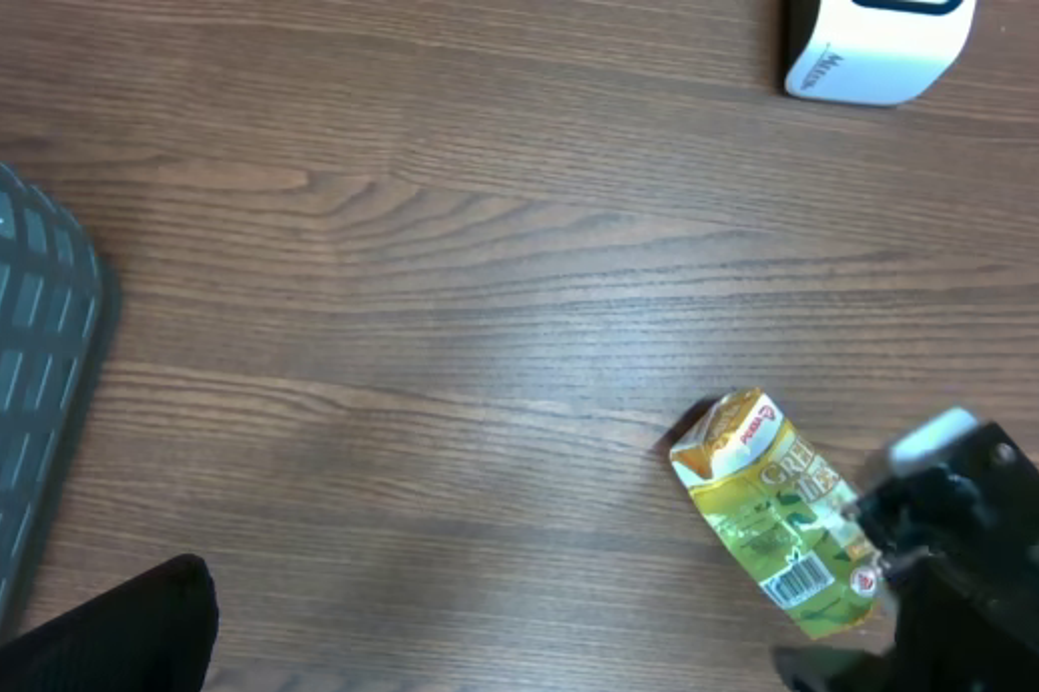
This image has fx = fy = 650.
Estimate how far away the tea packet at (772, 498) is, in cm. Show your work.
Actual span ≈ 12.5 cm
Endpoints: (701, 418), (870, 608)
Span in pixels = √((870 - 701)² + (608 - 418)²) = 254 px
Depth = focal length × actual span / span in pixels = 650 × 12.5 / 254 = 32.0 cm
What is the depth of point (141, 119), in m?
0.376
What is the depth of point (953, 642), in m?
0.075
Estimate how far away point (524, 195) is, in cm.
39.3
